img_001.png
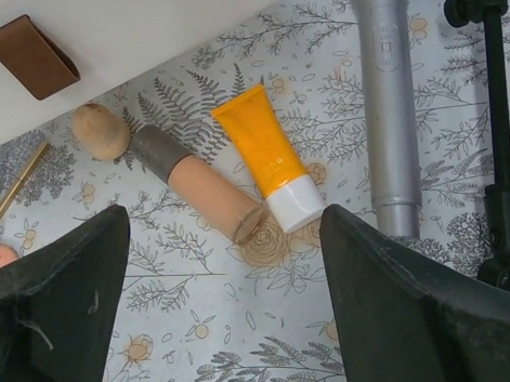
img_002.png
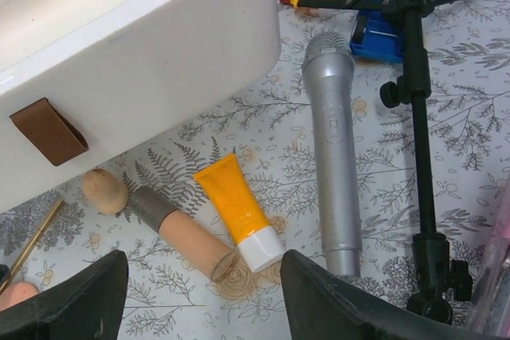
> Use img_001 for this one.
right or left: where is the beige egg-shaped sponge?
Left.
